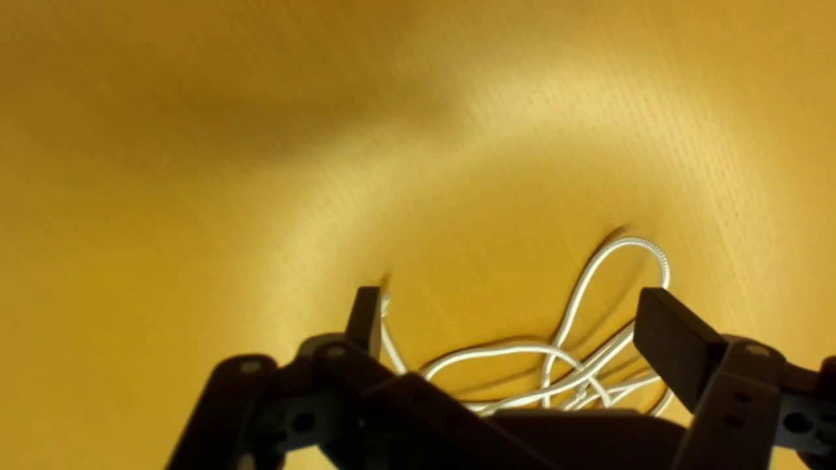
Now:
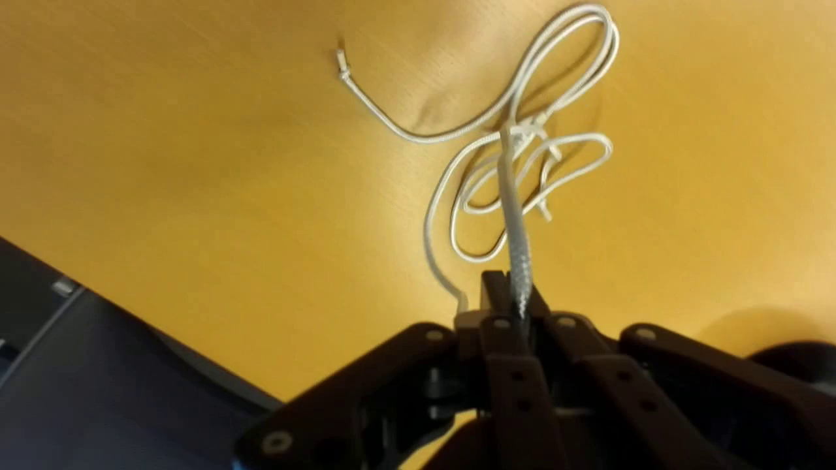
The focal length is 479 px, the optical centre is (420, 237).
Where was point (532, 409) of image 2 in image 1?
on the gripper
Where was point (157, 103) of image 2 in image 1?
[92, 272]
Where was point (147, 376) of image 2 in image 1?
out of view
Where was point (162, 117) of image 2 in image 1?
[91, 291]
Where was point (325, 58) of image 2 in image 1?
[355, 287]
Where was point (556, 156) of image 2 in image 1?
hidden
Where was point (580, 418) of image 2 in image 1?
on the gripper
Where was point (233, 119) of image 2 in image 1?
[199, 318]
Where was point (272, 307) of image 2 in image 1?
out of view
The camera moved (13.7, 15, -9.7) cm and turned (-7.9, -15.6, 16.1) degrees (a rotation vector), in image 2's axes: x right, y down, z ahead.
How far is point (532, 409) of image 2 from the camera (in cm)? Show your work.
Same point in image 1: it moves with the camera, so can't triangulate
Depth ≈ 8.8 cm
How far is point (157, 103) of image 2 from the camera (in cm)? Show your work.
Same point in image 1: (92, 272)
Lens distortion: small
Corrected for the turn = (92, 272) rotated by (7.9, 15.6, -16.1) degrees = (268, 267)
Parallax in y = 267 - 103 = 164 px
Pixels from centre = 267 - 237 = 30 px
Depth = (focal length × move down - pixels from centre × move ahead) / parallax = (479 × 15 - 30 × (-9.7)) / 164 = (7185 - (-291)) / 164 = 7476 / 164 = 45.6 cm
